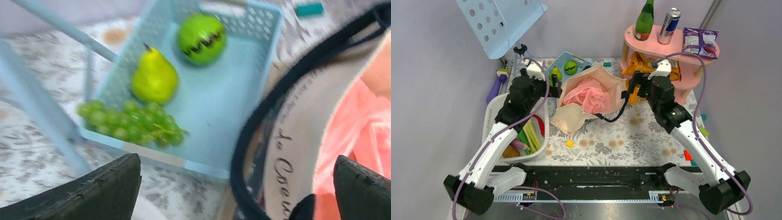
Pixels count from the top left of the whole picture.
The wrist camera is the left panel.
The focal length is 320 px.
* **width (the pear @ x=154, y=74):** 6.6 cm.
* **the green ball @ x=201, y=37 span across:** 7.8 cm.
* **camera-to-green ball @ x=201, y=37 distance:** 49.1 cm.
* **lens-to-blue basket @ x=238, y=99 distance:** 52.2 cm.
* **the pear @ x=154, y=74 distance to camera:** 45.6 cm.
* **the green ball @ x=201, y=37 / the blue basket @ x=238, y=99 distance:** 11.2 cm.
